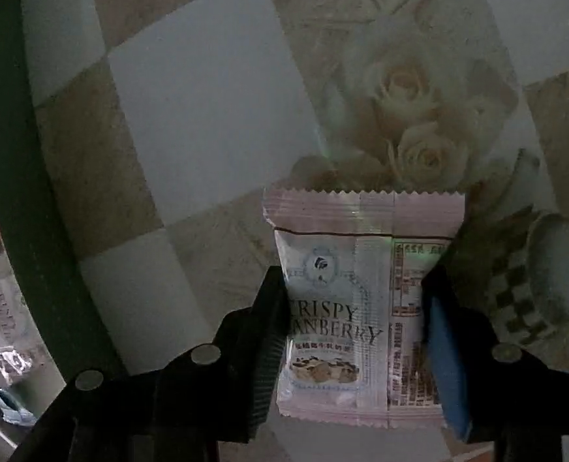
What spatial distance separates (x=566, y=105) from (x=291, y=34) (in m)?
0.09

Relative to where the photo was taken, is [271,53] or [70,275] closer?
[271,53]

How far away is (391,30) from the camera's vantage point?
0.10m

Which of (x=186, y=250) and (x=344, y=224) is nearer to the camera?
(x=344, y=224)

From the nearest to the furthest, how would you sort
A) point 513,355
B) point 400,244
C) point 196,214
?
point 513,355 → point 400,244 → point 196,214

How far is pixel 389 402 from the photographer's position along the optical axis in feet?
0.36

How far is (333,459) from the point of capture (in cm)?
14.1

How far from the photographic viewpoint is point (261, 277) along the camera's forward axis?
127mm

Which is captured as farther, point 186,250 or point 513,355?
point 186,250

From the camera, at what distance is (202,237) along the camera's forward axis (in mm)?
128

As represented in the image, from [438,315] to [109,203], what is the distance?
0.11 meters

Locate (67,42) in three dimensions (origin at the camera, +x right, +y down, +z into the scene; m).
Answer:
(-0.085, -0.065, 0.123)

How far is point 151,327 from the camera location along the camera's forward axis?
14.2 cm

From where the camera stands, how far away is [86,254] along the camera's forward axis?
5.55 inches

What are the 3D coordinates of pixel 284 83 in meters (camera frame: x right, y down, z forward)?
(-0.001, -0.042, 0.111)

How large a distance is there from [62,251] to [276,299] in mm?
94

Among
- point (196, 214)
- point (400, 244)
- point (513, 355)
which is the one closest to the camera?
point (513, 355)

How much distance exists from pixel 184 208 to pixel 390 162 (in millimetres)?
65

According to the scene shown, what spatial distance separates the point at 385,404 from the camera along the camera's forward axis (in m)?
0.11

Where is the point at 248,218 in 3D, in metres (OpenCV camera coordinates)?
(-0.011, -0.004, 0.123)

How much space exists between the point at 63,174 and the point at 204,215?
2.43 inches

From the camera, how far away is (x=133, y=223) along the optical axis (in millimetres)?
133

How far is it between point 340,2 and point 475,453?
16.8 cm
